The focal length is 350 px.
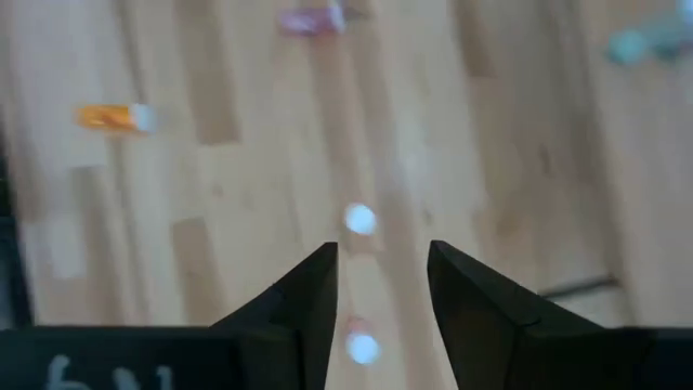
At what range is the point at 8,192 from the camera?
13.63 inches

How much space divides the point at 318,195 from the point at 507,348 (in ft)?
1.09

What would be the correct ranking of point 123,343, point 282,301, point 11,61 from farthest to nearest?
1. point 11,61
2. point 282,301
3. point 123,343

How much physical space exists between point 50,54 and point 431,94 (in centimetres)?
40.2

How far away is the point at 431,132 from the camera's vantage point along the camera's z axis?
0.40 m

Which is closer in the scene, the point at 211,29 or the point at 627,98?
the point at 627,98

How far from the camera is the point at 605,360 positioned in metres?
0.04

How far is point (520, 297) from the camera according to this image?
0.07m

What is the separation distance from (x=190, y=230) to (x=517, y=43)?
16.93 inches

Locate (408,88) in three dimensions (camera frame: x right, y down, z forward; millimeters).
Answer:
(65, -123, 399)

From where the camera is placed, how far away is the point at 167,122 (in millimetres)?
367

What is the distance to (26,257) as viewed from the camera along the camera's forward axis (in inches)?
13.75

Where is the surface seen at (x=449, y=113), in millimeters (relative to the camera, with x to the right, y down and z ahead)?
(113, -96, 405)

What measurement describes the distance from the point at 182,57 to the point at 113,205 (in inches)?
6.70

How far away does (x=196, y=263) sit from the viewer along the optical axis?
1.212ft

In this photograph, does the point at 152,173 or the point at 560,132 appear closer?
the point at 152,173

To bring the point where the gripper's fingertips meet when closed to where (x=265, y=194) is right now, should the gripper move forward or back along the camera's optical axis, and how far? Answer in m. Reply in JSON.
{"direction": "forward", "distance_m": 0.270}

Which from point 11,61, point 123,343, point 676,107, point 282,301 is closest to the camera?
point 123,343

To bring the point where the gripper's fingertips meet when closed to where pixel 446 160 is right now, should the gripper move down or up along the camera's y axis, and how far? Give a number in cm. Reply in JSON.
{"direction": "up", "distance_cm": 5.9}

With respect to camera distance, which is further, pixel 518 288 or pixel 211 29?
pixel 211 29

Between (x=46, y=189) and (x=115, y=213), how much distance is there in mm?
71

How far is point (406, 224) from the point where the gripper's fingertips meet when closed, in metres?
0.29

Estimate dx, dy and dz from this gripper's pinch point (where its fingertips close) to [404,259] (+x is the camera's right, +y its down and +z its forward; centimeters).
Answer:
(4.9, 5.3, 28.8)

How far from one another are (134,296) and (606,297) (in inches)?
21.41

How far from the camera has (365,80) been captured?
15.49 inches

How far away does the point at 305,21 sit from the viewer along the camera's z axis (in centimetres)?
38.3

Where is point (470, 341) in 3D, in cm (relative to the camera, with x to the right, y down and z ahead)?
(2.6, 3.1, 7.5)
